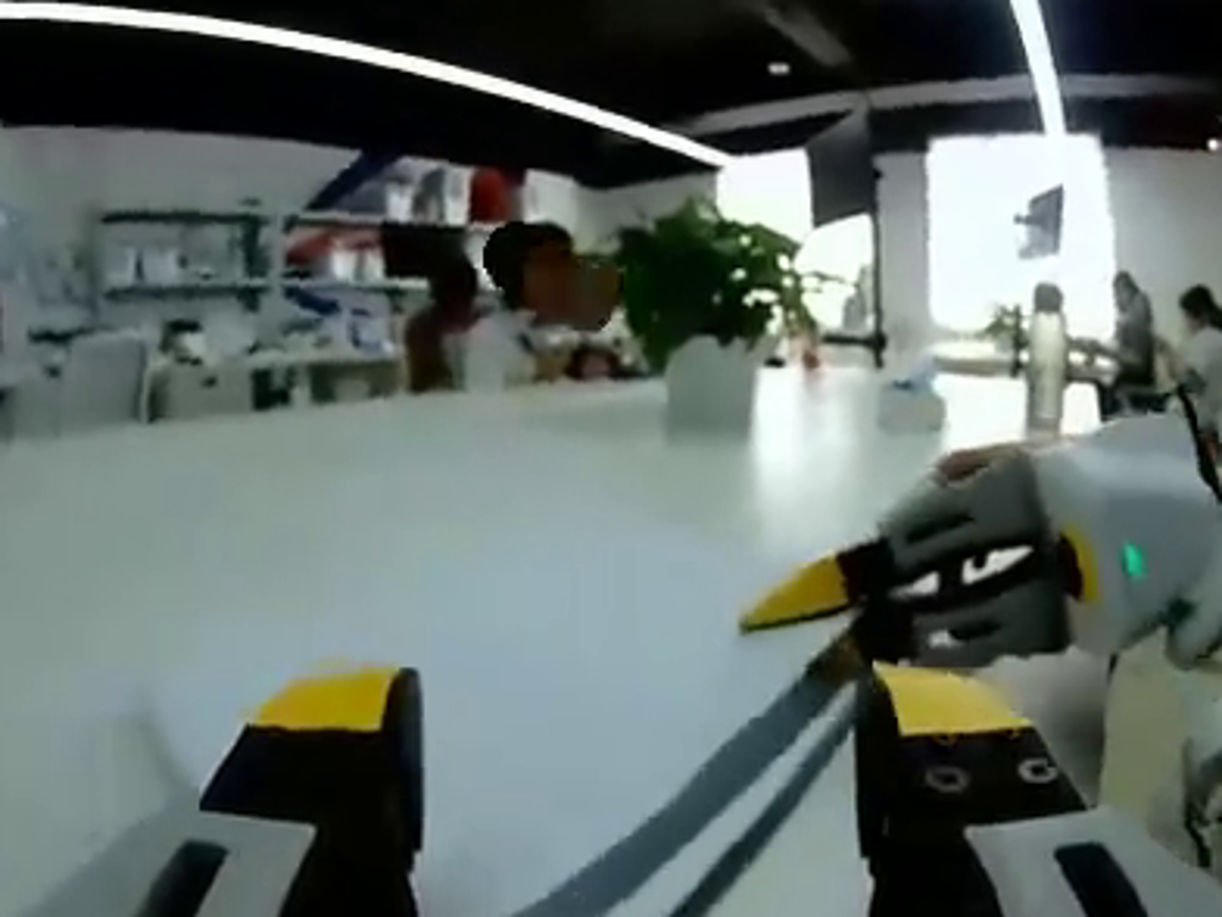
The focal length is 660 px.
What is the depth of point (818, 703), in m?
0.223
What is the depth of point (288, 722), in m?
0.080
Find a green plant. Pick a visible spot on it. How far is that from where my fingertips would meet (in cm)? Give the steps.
Where the fingertips would meet: at (617, 653), depth: about 12.4 cm
Green plant: at (712, 276), depth: about 89.6 cm
Ahead = object depth - fingertip depth = 89.6 - 12.4 = 77.2 cm
Right of the fingertips: about 11.5 cm
Down from the fingertips: about -21.9 cm
Straight-line distance = sqrt(ahead^2 + right^2 + down^2) = sqrt(77.2^2 + 11.5^2 + (-21.9)^2) = 81.1 cm
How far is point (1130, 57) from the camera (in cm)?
312.2
